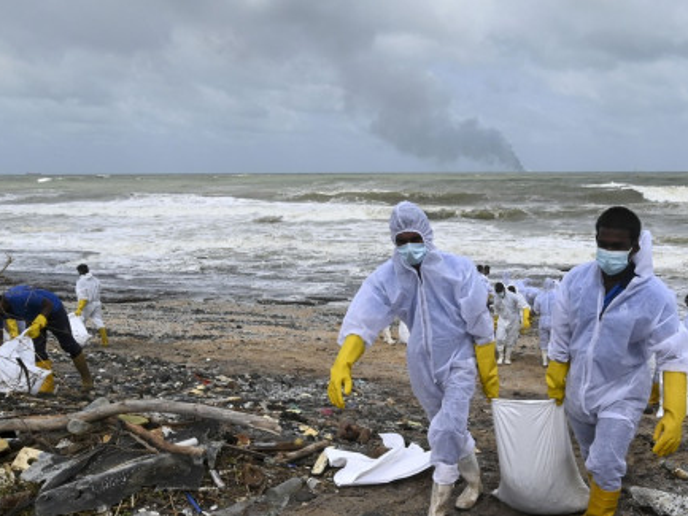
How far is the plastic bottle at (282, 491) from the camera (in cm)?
415.2
